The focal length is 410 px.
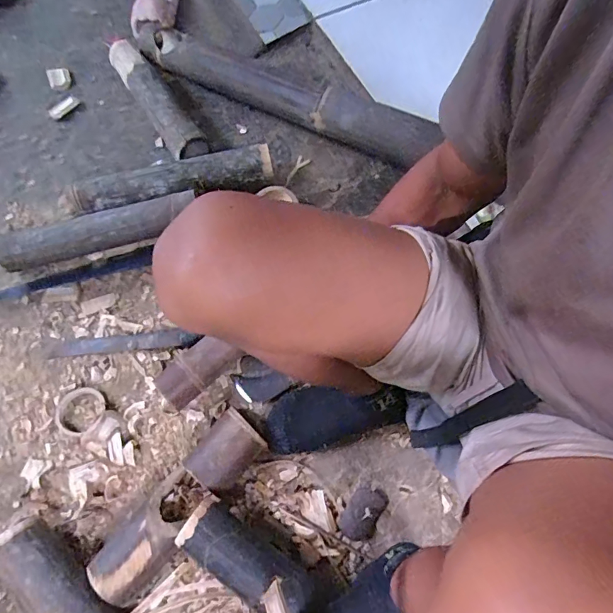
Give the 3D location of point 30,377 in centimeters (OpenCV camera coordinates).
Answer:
(-45.5, 11.8, 68.4)

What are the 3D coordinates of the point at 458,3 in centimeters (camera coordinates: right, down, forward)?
(38.3, -76.4, 103.7)

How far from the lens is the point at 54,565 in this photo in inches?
20.33

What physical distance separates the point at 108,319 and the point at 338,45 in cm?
81.2

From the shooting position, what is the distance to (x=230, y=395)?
662 millimetres

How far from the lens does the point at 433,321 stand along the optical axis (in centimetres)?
38.7

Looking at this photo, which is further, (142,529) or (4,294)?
(4,294)

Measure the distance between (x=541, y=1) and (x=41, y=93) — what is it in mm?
993

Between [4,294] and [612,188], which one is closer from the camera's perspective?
[612,188]

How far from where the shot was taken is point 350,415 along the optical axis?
2.105ft

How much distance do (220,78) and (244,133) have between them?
0.15 m

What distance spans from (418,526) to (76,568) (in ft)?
1.52

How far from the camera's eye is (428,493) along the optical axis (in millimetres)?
609

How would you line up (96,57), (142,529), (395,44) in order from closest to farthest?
(142,529)
(96,57)
(395,44)

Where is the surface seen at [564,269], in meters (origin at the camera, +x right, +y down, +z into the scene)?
(0.158, -0.022, 0.249)

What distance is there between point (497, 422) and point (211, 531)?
0.36 m

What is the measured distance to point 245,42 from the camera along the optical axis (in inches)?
36.43

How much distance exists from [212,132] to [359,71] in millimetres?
474

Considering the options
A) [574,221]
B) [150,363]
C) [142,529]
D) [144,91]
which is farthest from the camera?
[144,91]

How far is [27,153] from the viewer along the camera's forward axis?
822mm

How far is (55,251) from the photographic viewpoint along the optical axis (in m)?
0.69

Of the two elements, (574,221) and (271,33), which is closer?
(574,221)

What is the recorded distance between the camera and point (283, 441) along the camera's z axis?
626 millimetres
